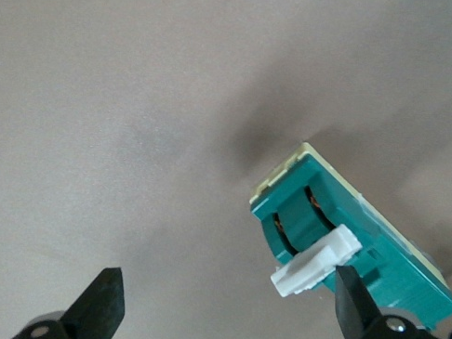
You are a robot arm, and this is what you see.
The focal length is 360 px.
Can I get the width of the toggle (metres)? Number only. Answer: 0.015
Camera-to-toggle range (metres)? Number only. Answer: 0.158
